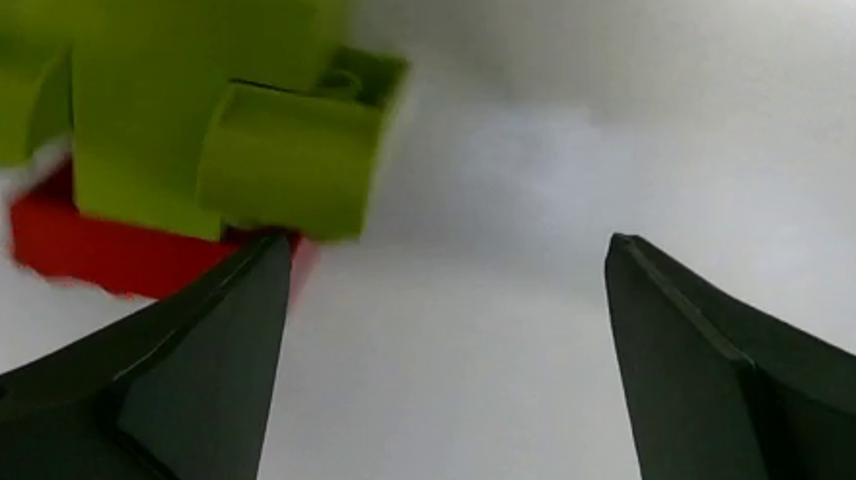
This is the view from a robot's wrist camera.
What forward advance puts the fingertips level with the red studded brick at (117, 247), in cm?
0.7 cm
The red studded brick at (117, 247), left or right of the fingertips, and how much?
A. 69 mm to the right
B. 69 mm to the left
B. 69 mm to the left
